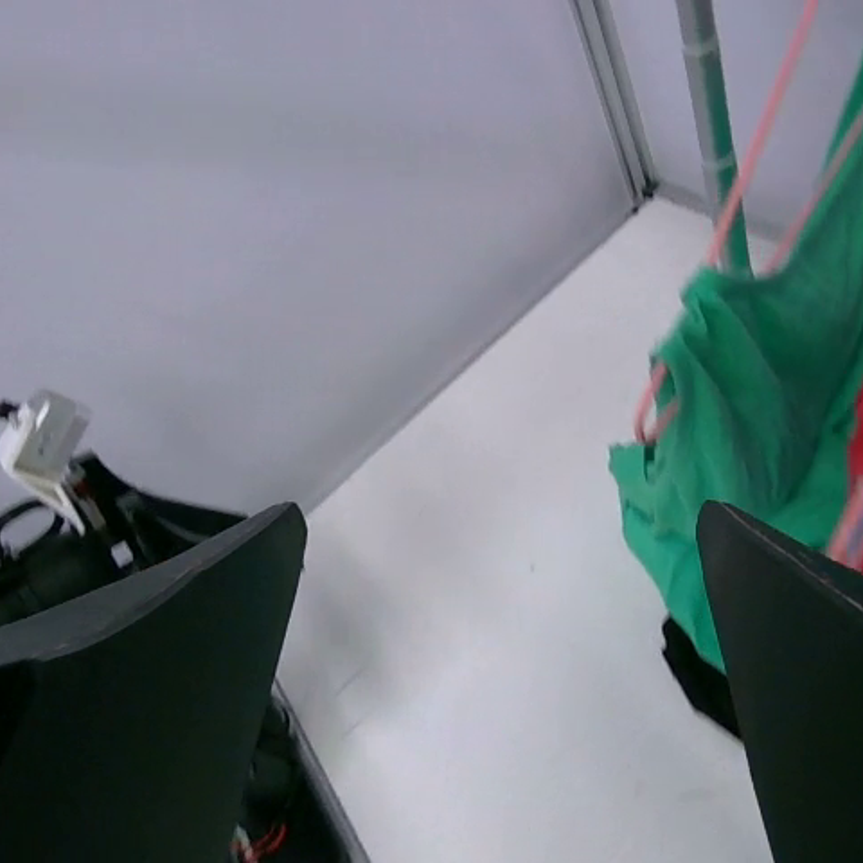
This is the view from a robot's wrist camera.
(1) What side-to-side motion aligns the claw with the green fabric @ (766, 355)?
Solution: right 14.8cm
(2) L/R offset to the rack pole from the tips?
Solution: right 11.5cm
